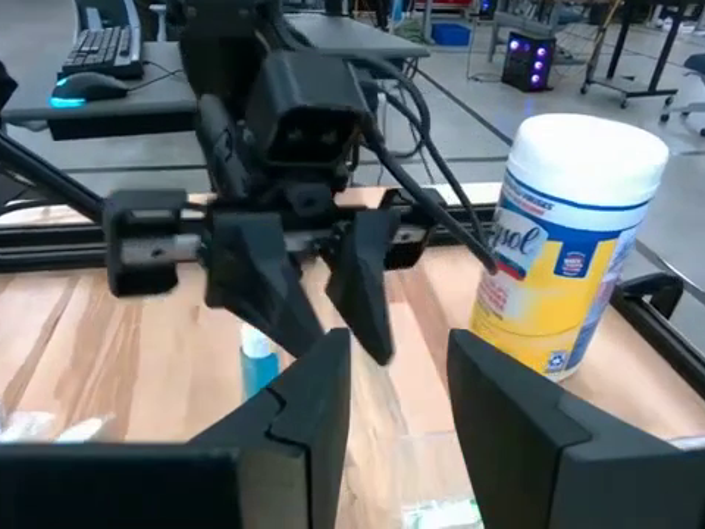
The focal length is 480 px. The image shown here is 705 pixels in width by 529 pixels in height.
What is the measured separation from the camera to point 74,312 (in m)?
0.479

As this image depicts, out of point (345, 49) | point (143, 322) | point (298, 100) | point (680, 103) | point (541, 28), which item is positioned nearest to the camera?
point (298, 100)

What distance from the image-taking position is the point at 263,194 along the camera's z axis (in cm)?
24.2

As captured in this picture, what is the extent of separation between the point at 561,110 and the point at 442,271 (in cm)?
408.3

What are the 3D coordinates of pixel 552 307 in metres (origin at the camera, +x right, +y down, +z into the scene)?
(0.158, 0.034, 0.374)

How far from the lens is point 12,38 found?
3.657 metres

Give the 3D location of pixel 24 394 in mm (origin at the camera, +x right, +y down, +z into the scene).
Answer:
(-272, 108, 392)

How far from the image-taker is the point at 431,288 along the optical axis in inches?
21.24

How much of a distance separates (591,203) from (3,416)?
471 millimetres

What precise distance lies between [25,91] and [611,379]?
1005 mm

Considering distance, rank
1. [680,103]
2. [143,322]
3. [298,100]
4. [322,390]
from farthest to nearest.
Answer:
1. [680,103]
2. [143,322]
3. [298,100]
4. [322,390]

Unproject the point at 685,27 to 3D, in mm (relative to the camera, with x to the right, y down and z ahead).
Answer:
(3283, -2342, 4664)

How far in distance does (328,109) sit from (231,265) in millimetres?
84

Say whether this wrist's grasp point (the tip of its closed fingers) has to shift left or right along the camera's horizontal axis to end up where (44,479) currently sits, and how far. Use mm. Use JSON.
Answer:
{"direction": "left", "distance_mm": 34}

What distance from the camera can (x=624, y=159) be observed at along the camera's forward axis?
318 mm

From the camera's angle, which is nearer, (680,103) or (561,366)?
(561,366)

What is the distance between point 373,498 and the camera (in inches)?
13.11

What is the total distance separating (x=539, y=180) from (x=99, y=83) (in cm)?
78.9

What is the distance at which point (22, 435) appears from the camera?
1.180ft

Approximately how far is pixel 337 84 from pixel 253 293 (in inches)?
4.13

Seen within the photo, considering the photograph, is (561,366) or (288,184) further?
(561,366)

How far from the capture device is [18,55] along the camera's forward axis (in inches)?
130.24

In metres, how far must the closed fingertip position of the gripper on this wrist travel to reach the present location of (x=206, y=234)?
0.142

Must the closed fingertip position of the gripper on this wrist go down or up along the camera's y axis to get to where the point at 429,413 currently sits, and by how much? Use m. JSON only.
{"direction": "down", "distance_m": 0.105}

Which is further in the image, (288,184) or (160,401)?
(160,401)

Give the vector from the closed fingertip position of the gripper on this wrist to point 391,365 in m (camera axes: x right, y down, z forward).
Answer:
(0.025, 0.074, 0.331)

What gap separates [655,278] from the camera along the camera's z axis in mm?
510
